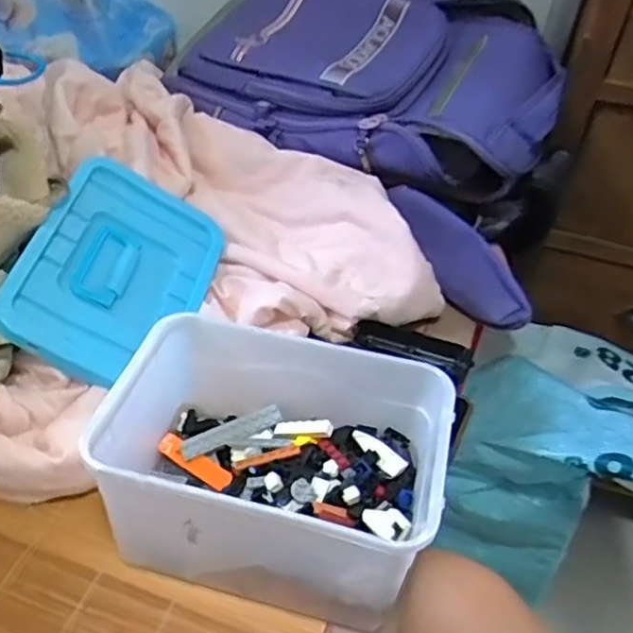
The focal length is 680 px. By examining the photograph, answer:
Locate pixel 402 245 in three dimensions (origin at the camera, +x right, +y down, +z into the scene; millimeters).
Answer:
(80, -67, 637)

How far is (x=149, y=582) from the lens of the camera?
449mm

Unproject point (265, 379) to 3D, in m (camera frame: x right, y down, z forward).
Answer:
(-0.039, 0.047, 0.505)

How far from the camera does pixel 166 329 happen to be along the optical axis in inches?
18.71

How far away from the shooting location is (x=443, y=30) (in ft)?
2.628

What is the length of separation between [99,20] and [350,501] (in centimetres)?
78.0

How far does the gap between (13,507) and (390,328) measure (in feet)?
1.136

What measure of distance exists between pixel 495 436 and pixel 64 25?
2.647ft

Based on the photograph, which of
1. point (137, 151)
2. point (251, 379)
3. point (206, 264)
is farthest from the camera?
point (137, 151)

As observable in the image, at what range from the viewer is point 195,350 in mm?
500

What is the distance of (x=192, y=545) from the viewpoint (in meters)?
0.420

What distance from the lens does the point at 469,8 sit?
791mm

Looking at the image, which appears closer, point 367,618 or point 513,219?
point 367,618

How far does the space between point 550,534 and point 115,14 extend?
882 mm

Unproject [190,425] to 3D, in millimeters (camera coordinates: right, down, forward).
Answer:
(-100, 87, 534)

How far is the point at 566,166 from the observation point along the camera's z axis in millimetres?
690

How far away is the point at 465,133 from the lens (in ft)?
2.193

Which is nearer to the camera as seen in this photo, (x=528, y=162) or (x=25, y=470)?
(x=25, y=470)

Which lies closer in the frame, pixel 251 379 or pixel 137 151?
pixel 251 379

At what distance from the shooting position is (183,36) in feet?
4.133

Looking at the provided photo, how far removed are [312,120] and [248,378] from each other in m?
0.352

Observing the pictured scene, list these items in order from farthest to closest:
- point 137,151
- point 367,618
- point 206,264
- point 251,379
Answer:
1. point 137,151
2. point 206,264
3. point 251,379
4. point 367,618

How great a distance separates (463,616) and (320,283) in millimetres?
299
